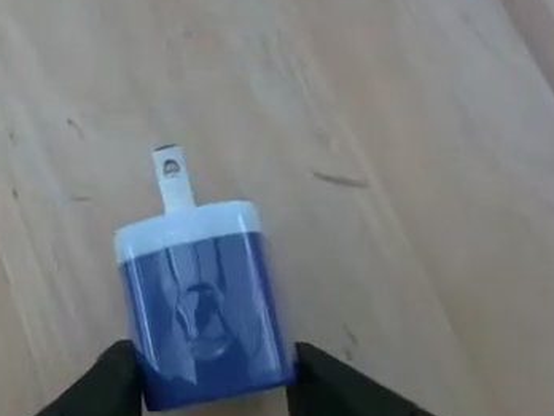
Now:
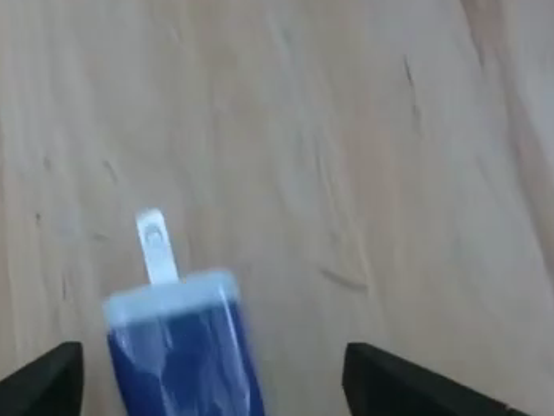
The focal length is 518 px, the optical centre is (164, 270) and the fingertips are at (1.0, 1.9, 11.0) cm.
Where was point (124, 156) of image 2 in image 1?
[88, 110]
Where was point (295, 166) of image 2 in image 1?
[265, 73]
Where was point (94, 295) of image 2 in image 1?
[85, 256]
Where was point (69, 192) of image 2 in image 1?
[40, 159]
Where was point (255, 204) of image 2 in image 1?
[231, 122]
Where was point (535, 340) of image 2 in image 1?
out of view
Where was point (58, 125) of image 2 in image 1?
[13, 95]
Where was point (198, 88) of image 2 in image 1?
[147, 20]
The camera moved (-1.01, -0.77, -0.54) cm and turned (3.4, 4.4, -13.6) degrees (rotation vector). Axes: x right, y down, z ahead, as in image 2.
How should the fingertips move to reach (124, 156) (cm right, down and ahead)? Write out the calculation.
Match in image 1: (88, 110)
Lens distortion: small
With the camera's turn undone = (88, 110) rotated by (-3.4, -4.4, 13.6) degrees = (85, 123)
Parallax in x = 85 - 124 = -39 px
Pixels from centre = 85 - 164 = -79 px
Depth = (focal length * move right - pixels from centre * move ahead) / parallax = (518 * (-1.01) - (-79) * (-0.54)) / (-39) = (-523.18 - 42.66) / (-39) = -565.84 / (-39) = 14.5 cm
Right of the camera = (x - centre x) * depth / focal length = (124 - 164) * 14.5 / 518 = -1.1 cm
Down from the camera = (y - centre y) * depth / focal length = (156 - 270) * 14.5 / 518 = -3.2 cm
Offset = (right, down, depth) - fingertips = (-1.1, -3.2, 14.5) - (1.0, 1.9, 11.0) = (-2.1, -5.1, 3.5) cm
Is that point where the fingertips would close? no
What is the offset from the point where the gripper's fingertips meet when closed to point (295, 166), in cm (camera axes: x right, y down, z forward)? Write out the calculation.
Match in image 1: (265, 73)
Lens distortion: small
With the camera's turn undone = (265, 73) rotated by (-3.4, -4.4, 13.6) degrees = (261, 133)
Parallax in x = 261 - 295 = -34 px
Pixels from centre = 261 - 164 = 97 px
Depth = (focal length * move right - pixels from centre * move ahead) / parallax = (518 * (-1.01) - 97 * (-0.54)) / (-34) = (-523.18 - (-52.38)) / (-34) = -470.8 / (-34) = 13.8 cm
Right of the camera = (x - centre x) * depth / focal length = (295 - 164) * 13.8 / 518 = 3.5 cm
Down from the camera = (y - centre y) * depth / focal length = (166 - 270) * 13.8 / 518 = -2.8 cm
Offset = (right, down, depth) - fingertips = (3.5, -2.8, 13.8) - (1.0, 1.9, 11.0) = (2.5, -4.7, 2.8) cm
Is that point where the fingertips would close? no
